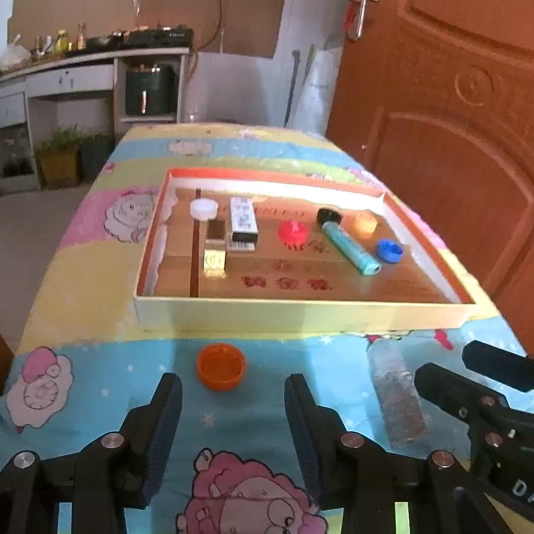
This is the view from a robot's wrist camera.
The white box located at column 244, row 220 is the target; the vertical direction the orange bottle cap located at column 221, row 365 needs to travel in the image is up.
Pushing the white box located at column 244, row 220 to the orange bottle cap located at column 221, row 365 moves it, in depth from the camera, closer
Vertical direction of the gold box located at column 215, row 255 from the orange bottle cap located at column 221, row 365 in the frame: up
